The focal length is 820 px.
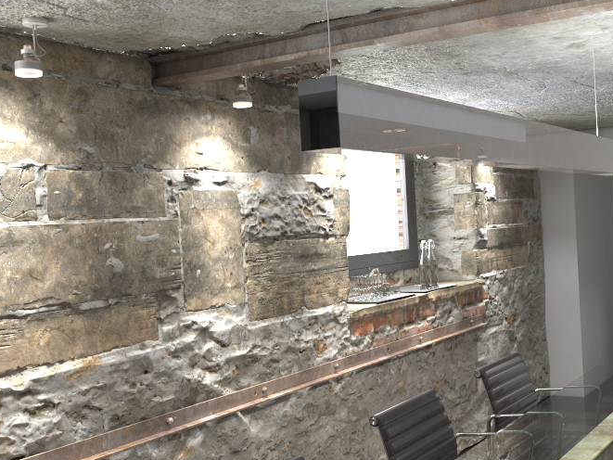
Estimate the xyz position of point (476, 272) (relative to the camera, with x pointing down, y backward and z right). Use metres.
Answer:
(0.29, -5.50, 1.15)

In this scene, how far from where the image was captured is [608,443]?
2.74 metres

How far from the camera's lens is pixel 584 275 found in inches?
260

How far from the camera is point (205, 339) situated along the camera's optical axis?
10.7 ft

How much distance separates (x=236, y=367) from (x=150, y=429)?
0.53 m

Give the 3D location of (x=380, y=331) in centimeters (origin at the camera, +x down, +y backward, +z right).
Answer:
(54, -437, 40)

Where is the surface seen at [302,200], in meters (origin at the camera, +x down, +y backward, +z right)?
(-0.14, -3.83, -0.02)

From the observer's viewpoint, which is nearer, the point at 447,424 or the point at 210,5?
the point at 210,5

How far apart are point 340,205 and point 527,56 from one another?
122 cm

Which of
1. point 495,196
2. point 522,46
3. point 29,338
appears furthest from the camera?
point 495,196

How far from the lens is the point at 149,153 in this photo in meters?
3.06

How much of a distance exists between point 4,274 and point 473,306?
3506 millimetres

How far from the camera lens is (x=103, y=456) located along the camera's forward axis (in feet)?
8.99

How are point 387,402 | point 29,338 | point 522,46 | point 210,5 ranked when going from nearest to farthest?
point 210,5 < point 29,338 < point 522,46 < point 387,402

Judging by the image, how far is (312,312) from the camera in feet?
12.7

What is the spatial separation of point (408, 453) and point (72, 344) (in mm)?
1203

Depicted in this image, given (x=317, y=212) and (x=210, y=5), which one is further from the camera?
(x=317, y=212)

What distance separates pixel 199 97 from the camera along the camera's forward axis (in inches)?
130

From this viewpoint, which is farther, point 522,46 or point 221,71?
point 522,46

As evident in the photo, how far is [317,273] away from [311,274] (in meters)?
0.05

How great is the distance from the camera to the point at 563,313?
653cm

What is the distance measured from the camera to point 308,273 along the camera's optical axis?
3858mm

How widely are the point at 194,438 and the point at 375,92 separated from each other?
7.09 feet
